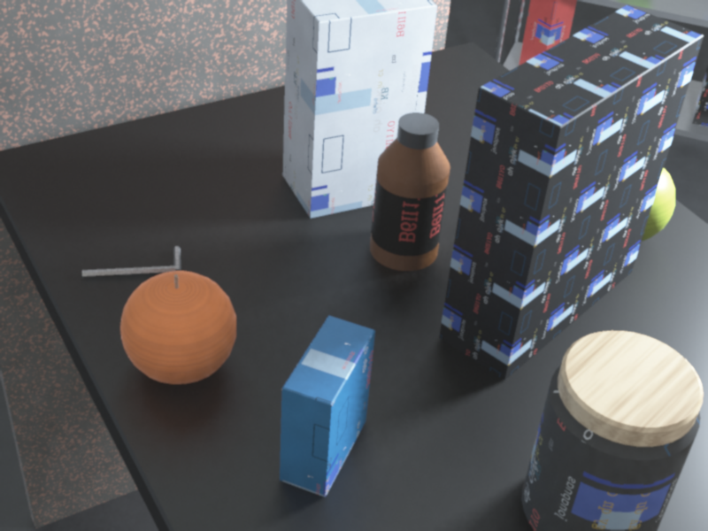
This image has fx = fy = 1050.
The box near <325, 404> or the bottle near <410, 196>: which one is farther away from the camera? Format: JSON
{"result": "bottle"}
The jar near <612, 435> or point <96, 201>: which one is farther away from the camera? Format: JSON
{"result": "point <96, 201>"}
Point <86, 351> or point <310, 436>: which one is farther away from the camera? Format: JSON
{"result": "point <86, 351>"}
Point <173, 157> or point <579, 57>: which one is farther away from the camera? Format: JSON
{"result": "point <173, 157>"}
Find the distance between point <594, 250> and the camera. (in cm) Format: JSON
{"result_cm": 74.5}
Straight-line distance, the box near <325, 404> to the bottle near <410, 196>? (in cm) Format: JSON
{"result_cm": 22.9}
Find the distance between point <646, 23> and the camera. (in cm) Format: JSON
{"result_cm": 71.1}
